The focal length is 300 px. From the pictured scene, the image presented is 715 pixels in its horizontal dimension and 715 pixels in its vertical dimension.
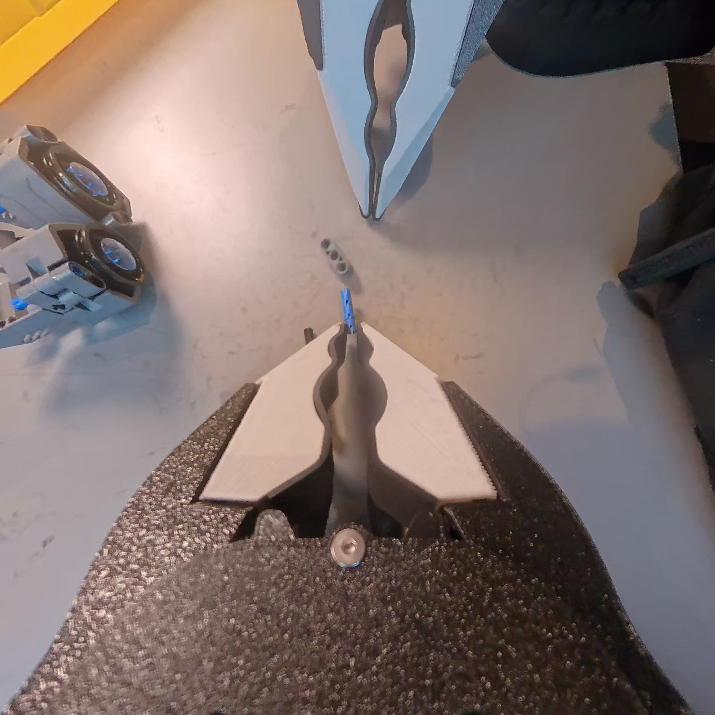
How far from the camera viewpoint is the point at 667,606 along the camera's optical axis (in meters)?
0.13

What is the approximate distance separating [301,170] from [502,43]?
0.547 ft

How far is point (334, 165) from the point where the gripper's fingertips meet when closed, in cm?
11.1

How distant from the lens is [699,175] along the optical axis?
16.8 cm

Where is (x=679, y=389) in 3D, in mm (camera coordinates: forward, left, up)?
(157, -168, -17)

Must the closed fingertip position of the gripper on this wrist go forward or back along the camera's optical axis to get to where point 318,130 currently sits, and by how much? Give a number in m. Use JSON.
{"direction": "forward", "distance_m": 0.040}

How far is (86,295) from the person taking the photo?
12.9 cm

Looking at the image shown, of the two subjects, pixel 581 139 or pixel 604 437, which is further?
pixel 581 139

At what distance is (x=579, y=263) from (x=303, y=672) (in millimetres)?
213

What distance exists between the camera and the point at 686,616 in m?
0.13

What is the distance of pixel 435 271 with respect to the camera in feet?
0.56

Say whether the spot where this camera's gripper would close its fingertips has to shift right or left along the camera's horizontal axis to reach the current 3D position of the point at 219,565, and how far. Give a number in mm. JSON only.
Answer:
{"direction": "left", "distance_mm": 23}

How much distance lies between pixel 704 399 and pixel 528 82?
0.22 m

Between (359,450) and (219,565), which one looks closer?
(219,565)

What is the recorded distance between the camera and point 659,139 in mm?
195

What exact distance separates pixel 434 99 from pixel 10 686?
0.998 feet

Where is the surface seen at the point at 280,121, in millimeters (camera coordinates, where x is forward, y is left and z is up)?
(194, 49, 153)

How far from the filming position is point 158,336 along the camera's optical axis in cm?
15.9

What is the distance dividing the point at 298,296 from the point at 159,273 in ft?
0.26

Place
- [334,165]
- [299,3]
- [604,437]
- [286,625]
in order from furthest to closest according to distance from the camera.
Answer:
1. [334,165]
2. [604,437]
3. [299,3]
4. [286,625]

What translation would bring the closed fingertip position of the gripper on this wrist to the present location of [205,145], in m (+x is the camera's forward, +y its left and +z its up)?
(0.035, 0.095, 0.118)

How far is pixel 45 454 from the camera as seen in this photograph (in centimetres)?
14.4

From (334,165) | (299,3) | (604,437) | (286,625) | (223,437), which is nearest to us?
(286,625)

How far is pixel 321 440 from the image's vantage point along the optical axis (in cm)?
7.7

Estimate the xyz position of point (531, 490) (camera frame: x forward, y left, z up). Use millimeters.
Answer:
(66, -38, -29)

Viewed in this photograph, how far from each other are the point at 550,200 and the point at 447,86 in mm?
97

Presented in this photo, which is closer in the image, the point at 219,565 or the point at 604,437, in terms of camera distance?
the point at 219,565
